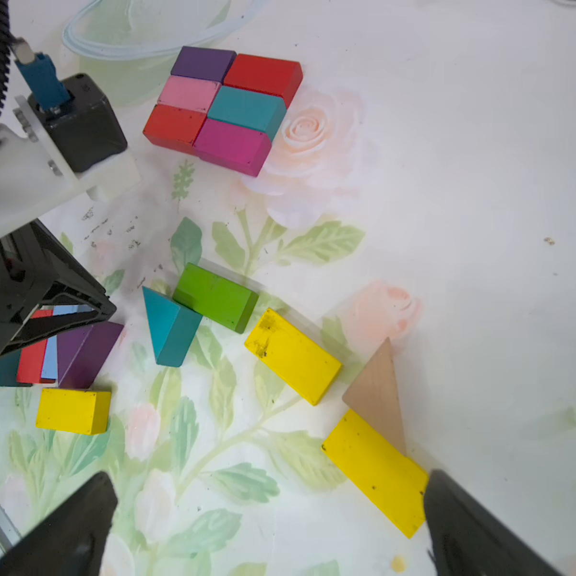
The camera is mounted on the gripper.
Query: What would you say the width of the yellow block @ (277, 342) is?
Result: about 1.1 inches
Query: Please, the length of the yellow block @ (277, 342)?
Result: about 2.3 inches
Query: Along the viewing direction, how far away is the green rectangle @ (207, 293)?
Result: about 9.2 inches
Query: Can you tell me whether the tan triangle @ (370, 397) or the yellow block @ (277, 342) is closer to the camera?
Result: the tan triangle
